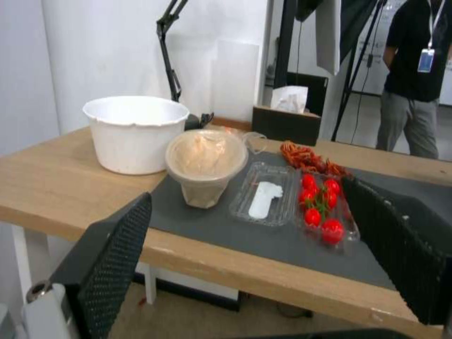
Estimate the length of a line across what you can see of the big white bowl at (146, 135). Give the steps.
Physical span ≈ 17.8 cm
Endpoints: (91, 135), (177, 135)
Apparent span = 177 - 91 = 86 px
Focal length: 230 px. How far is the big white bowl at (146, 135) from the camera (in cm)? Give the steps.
Depth = focal length · physical span / apparent span = 230 · 17.8 / 86 = 47.6 cm
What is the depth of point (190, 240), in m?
0.350
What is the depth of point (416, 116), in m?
1.777
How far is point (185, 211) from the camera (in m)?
0.411
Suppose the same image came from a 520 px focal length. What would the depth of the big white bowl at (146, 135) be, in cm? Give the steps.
Depth = focal length · physical span / apparent span = 520 · 17.8 / 86 = 107.6 cm
